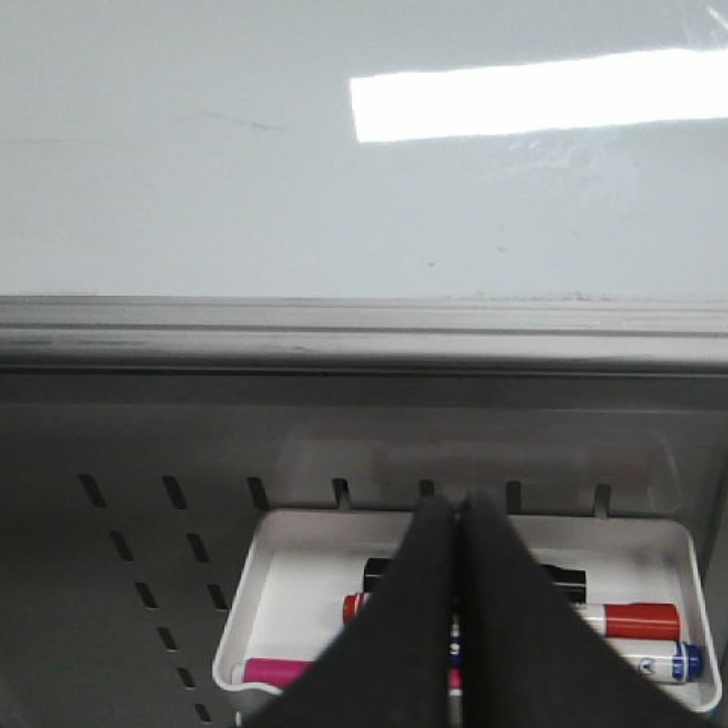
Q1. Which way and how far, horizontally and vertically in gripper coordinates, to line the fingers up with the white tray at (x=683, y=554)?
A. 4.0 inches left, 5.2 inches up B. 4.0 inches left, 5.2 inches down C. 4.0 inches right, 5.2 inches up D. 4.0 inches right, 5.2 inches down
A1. D

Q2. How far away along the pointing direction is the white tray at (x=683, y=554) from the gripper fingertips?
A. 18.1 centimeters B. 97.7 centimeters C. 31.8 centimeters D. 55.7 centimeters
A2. A

